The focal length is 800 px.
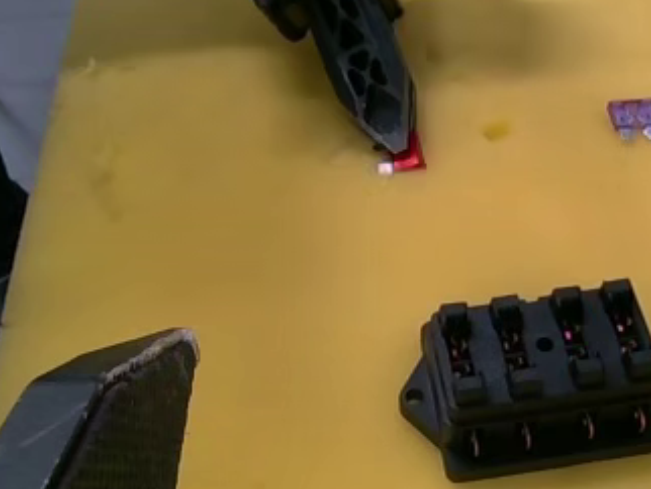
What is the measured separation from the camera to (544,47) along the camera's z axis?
0.345 metres

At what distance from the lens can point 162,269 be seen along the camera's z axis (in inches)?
11.41

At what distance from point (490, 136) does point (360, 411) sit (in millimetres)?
131

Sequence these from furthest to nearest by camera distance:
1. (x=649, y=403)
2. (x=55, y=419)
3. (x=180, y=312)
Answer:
(x=180, y=312) > (x=649, y=403) > (x=55, y=419)

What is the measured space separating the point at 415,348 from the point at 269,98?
0.464 ft

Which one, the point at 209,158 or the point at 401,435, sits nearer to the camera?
the point at 401,435

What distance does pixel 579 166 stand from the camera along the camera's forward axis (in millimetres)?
298

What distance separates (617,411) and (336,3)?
18.8cm

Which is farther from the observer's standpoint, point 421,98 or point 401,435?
point 421,98

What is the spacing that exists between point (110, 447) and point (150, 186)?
0.828ft

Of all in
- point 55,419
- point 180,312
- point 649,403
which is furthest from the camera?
point 180,312

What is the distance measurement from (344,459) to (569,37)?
22.2 centimetres

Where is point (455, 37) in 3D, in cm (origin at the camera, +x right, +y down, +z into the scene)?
(6.0, -9.4, 35.5)

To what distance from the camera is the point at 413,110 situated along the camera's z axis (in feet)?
1.019

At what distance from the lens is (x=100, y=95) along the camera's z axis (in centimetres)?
35.9

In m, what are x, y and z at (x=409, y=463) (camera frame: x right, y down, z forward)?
(0.025, 0.066, 0.230)

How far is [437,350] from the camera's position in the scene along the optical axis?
0.748 ft

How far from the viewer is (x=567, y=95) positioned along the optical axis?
1.064 feet

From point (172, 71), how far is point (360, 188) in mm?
117

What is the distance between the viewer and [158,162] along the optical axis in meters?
0.327

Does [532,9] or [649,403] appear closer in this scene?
[649,403]

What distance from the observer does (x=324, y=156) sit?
12.44 inches

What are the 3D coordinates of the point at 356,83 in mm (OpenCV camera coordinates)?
(13, -63, 312)
